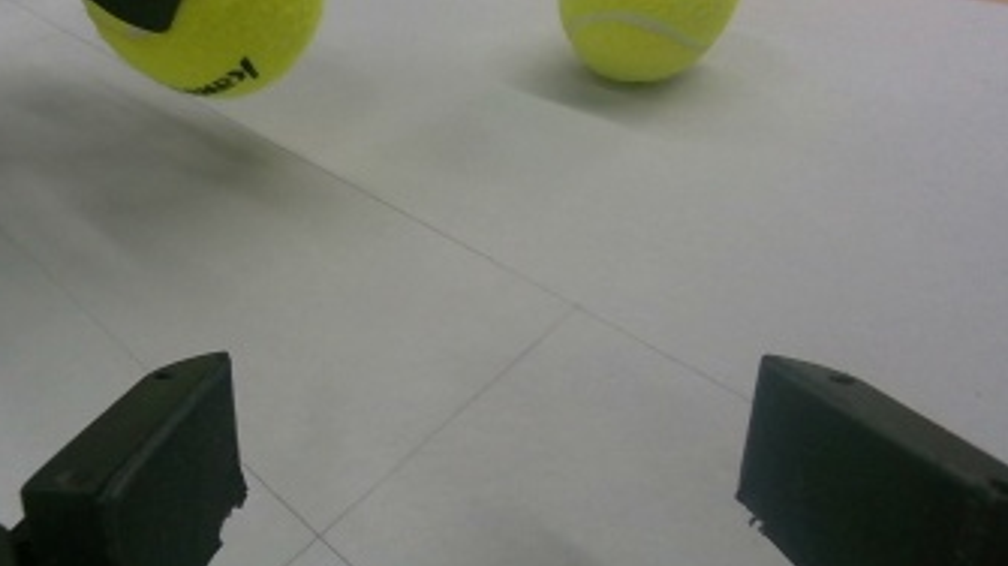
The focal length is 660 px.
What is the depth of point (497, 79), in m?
0.27
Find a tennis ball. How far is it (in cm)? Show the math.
Pixel: (639, 37)
Edge pixels: (570, 39), (714, 39)
Apparent span = 714 - 570 = 144 px
True span ~ 5.1 cm
Distance = focal length * true span / apparent span = 660 * 5.1 / 144 = 23.4 cm
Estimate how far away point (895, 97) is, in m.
0.25
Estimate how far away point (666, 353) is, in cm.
16.8
